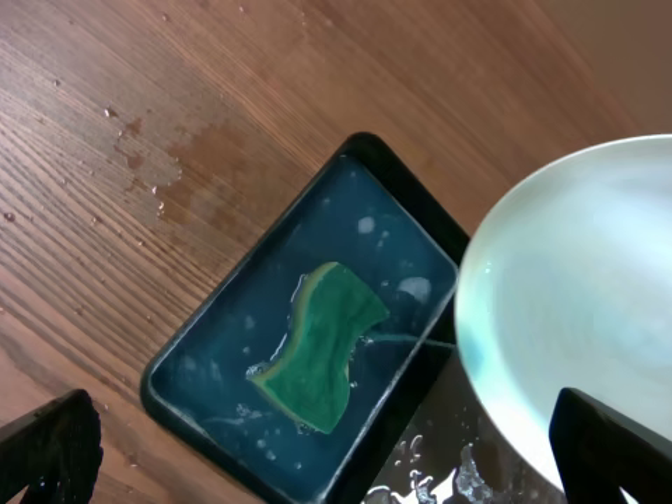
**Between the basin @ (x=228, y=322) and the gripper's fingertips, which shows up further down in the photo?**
the gripper's fingertips

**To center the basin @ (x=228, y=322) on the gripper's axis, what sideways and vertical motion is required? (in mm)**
left by 74 millimeters, down by 127 millimeters

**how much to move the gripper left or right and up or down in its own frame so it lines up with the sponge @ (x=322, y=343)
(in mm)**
left by 3 millimeters, down by 157 millimeters

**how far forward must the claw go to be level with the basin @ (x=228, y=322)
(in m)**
0.215 meters

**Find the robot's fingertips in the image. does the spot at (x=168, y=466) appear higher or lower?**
lower

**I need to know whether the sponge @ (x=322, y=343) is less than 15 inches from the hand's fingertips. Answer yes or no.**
yes

